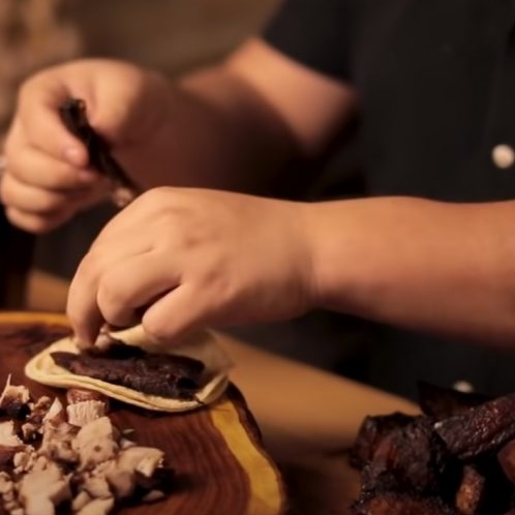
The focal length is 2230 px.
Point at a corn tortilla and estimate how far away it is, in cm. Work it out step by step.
Pixel: (131, 396)
Endpoints: (24, 369), (230, 369)
Apparent size = 230 - 24 = 206 px
True size ≈ 13.6 cm
Distance from the camera = focal length × true size / apparent size = 2230 × 13.6 / 206 = 147.2 cm
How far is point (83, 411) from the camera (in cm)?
141.0
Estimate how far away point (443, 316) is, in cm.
143.4
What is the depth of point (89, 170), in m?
1.62
